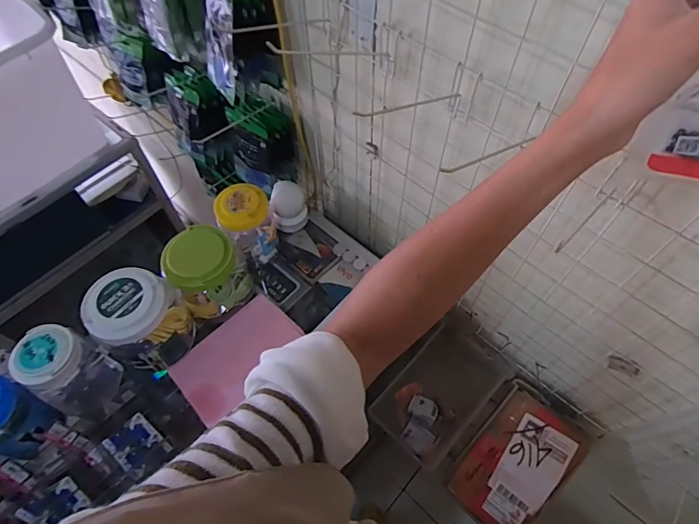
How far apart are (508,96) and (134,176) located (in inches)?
54.00

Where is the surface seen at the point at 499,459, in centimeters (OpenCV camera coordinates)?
(27.4, 36.0, 78.9)

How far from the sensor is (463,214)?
28.4 centimetres

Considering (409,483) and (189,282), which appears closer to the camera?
(189,282)

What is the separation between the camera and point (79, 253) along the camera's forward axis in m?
1.402

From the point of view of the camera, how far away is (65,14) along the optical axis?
1.029 meters

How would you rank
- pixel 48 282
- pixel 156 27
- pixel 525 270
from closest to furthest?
1. pixel 525 270
2. pixel 156 27
3. pixel 48 282

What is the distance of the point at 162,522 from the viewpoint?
18.8 cm

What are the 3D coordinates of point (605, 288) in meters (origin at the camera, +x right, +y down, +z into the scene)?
(0.354, 0.036, 0.598)

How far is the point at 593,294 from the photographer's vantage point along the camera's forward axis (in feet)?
2.037

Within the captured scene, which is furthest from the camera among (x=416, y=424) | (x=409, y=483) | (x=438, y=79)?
(x=409, y=483)

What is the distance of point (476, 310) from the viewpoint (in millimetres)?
845

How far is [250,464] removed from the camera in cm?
23.0

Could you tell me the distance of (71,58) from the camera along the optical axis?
124.4 cm

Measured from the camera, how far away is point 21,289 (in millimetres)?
1352

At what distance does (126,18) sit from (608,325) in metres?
1.002

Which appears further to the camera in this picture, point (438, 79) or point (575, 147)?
point (438, 79)

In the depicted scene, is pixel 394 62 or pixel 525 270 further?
pixel 525 270

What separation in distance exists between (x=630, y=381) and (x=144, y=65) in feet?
3.593

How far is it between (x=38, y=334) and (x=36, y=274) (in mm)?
948

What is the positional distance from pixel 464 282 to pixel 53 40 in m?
1.306

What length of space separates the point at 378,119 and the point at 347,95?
0.069 m

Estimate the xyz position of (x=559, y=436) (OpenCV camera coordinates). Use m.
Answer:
(0.377, 0.313, 0.776)
